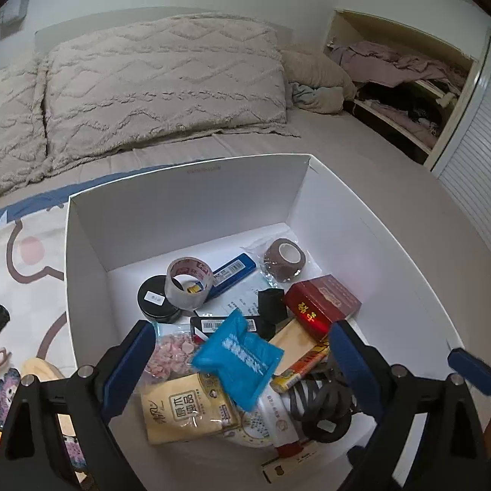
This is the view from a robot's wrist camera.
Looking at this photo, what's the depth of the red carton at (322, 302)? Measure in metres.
Around 0.202 metres.
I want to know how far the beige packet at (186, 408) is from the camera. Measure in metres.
Around 0.148 metres.
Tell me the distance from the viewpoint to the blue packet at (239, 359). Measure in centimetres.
Around 17.5 centimetres.
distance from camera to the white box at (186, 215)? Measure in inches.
Around 9.5 inches.
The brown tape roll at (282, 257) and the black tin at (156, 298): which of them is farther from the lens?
The brown tape roll.
